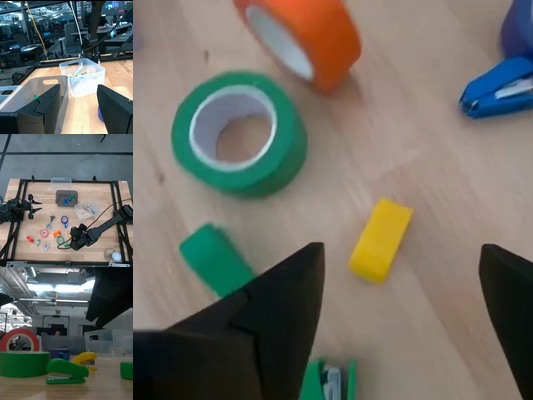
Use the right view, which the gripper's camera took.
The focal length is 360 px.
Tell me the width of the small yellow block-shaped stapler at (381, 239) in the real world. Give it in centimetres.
approx. 1.9 cm
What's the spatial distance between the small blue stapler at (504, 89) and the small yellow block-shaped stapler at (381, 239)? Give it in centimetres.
approx. 9.7 cm
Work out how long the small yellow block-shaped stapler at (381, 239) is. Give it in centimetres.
approx. 3.8 cm
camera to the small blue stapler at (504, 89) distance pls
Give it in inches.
approx. 7.1 in
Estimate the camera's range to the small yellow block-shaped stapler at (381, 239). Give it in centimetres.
approx. 16.3 cm
